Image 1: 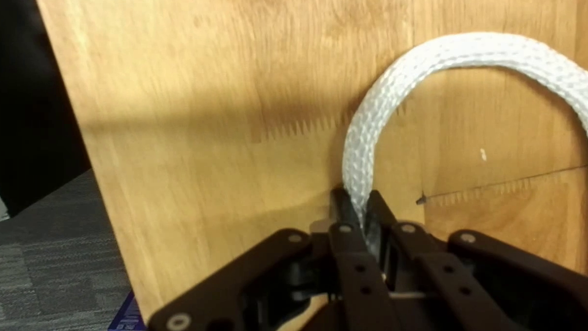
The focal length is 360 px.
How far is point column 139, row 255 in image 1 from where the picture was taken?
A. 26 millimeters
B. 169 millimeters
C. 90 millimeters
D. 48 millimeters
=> B
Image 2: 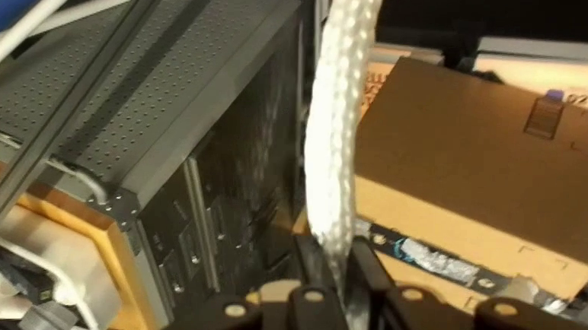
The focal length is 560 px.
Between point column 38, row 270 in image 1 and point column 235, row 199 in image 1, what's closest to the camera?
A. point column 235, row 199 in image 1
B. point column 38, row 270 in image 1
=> A
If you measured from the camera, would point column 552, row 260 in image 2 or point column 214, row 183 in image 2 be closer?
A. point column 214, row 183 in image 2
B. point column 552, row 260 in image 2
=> B
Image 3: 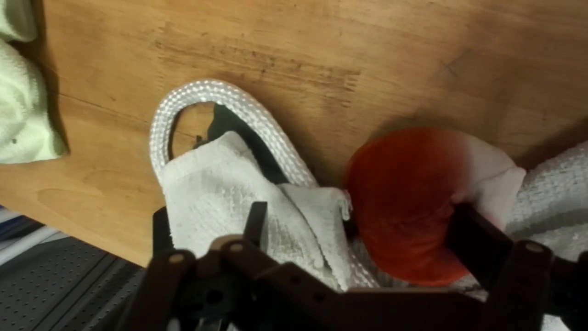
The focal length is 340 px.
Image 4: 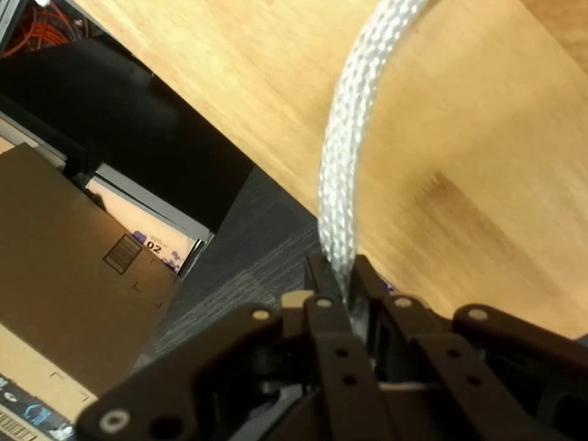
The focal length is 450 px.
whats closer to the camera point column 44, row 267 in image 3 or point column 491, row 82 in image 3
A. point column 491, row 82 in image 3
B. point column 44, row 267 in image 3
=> A
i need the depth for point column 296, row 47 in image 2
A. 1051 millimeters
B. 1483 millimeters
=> B
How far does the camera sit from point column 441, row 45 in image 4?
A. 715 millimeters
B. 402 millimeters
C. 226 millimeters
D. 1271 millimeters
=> C
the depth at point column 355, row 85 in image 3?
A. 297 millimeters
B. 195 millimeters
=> B
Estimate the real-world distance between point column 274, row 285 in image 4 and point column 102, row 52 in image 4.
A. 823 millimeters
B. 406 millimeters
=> A
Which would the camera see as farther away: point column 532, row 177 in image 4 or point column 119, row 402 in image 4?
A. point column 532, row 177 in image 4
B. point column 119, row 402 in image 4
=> A
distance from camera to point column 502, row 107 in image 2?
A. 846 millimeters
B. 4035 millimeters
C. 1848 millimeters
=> A
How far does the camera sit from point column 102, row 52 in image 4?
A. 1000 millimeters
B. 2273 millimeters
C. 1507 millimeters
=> A
